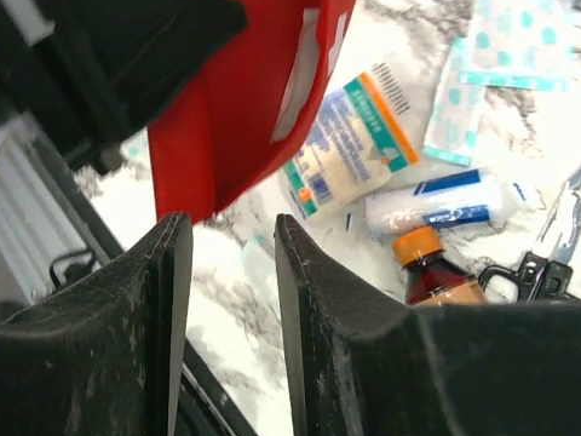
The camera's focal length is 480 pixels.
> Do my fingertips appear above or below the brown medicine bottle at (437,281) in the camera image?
Above.
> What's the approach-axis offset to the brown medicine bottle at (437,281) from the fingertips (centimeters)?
Approximately 4.4 cm.
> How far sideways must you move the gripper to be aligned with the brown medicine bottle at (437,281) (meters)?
Right by 0.116 m.
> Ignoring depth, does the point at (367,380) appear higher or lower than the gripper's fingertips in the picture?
Lower.
